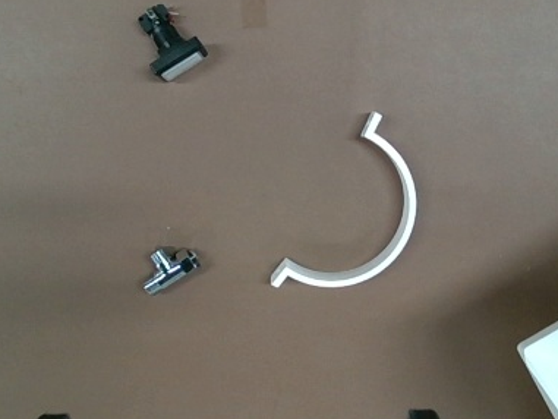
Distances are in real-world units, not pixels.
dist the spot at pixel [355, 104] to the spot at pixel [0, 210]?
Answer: Approximately 14.2 inches
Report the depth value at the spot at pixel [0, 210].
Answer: Approximately 21.9 inches
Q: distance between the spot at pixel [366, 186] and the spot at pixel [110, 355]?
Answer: Approximately 12.3 inches
